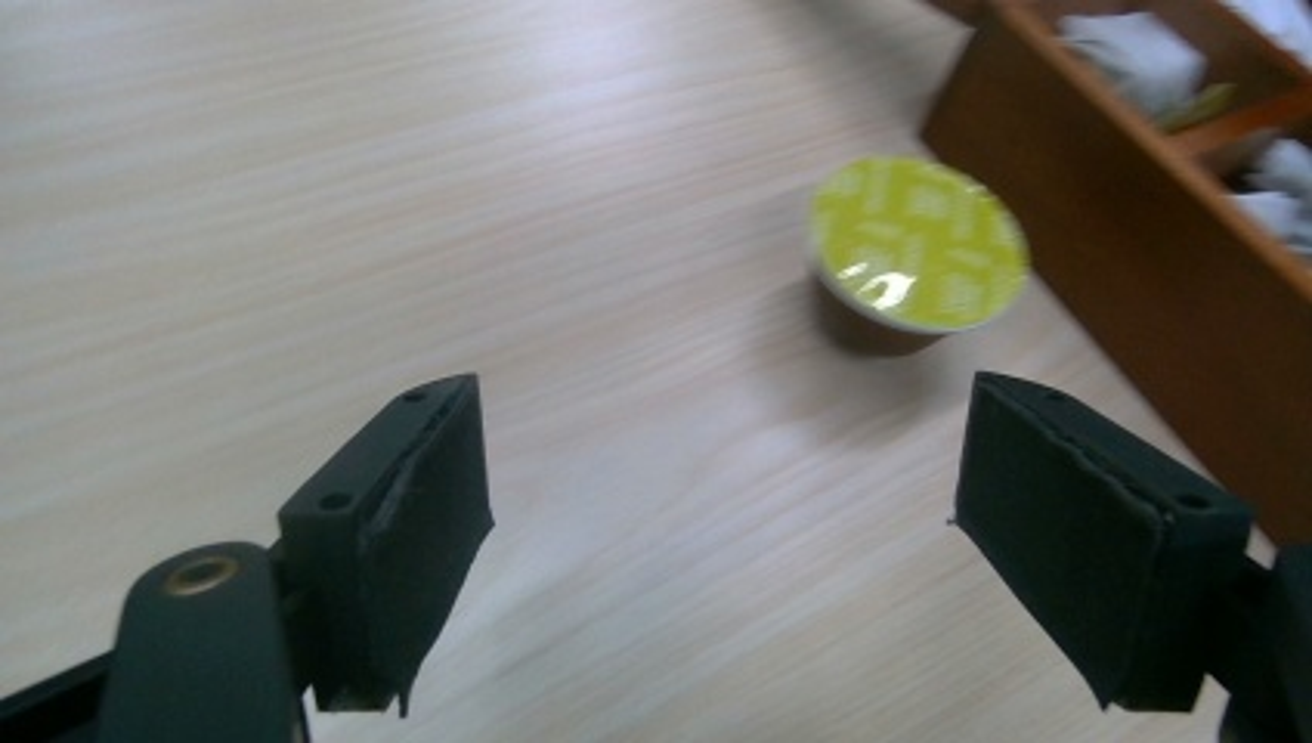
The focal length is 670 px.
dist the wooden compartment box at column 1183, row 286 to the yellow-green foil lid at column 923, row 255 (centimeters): 6.8
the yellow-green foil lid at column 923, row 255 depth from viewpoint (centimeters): 16.1
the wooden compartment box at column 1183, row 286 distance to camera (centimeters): 16.6
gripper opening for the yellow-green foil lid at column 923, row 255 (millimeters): 52
